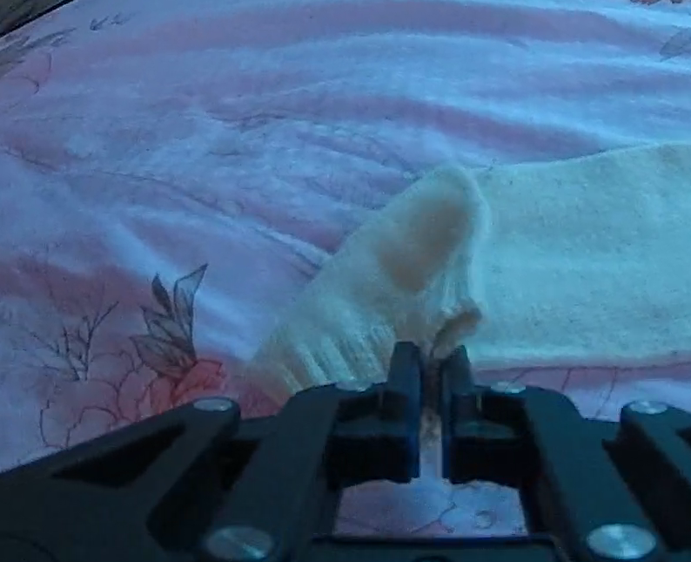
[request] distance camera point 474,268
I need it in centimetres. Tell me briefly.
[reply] Roughly 20.6 cm.
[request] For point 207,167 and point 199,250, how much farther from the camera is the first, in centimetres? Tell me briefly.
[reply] Estimated 3.6 cm.
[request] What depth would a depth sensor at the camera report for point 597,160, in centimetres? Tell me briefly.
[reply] Estimated at 24.4 cm.
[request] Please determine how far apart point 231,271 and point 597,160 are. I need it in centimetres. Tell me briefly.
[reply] About 14.9 cm.
